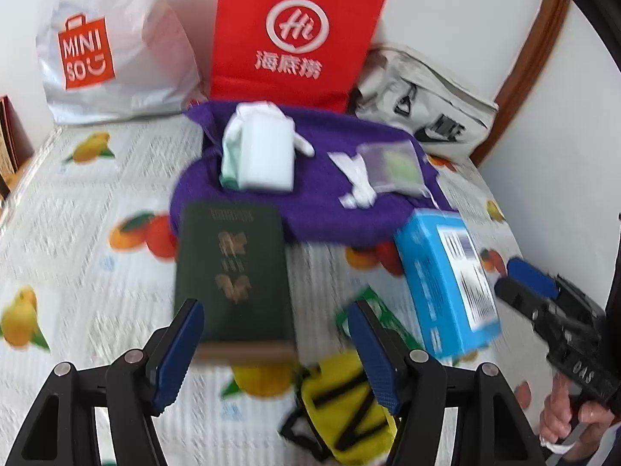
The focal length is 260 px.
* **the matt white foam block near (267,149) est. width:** 5.6 cm
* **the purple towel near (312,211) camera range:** 25.2 cm
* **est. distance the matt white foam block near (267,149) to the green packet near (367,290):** 17.1 cm
